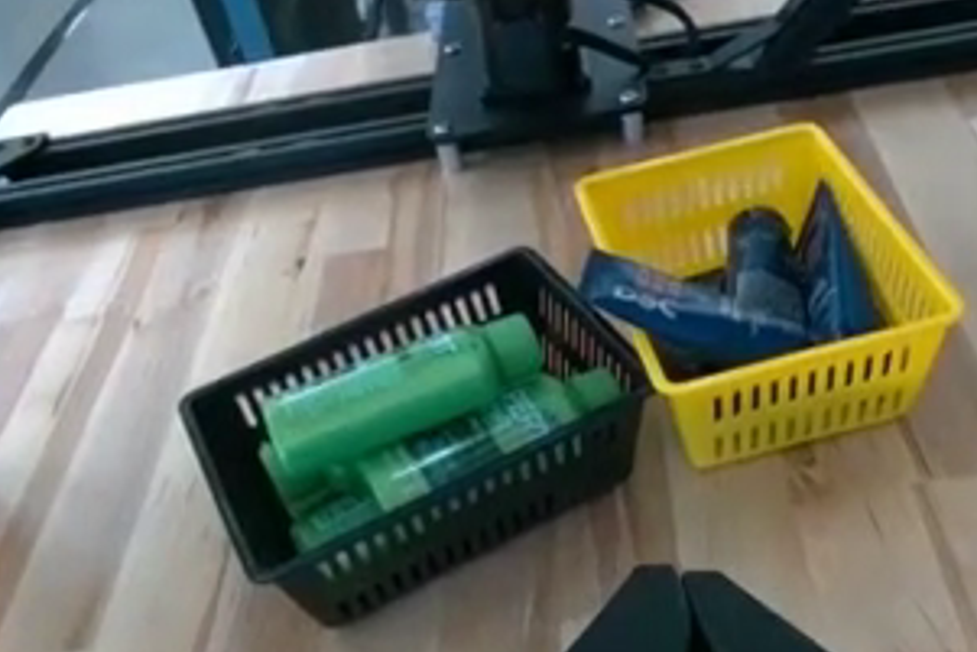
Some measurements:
<question>Need the farther of the bright green bottle at pixel column 410, row 390 and the yellow basket at pixel column 663, row 202 from the camera.</question>
<answer>The yellow basket</answer>
<question>dist the black basket at pixel column 475, row 510 to the bright green bottle at pixel column 410, row 390?</question>
<answer>4.7 cm</answer>
<question>would the bright green bottle at pixel column 410, row 390 be more than 5 cm across</question>
<answer>No</answer>
<question>What's your best estimate of how long the bright green bottle at pixel column 410, row 390 is?</question>
<answer>9.7 cm</answer>
<question>Camera-to-black basket at pixel column 475, row 510 range?</question>
<answer>37.0 cm</answer>
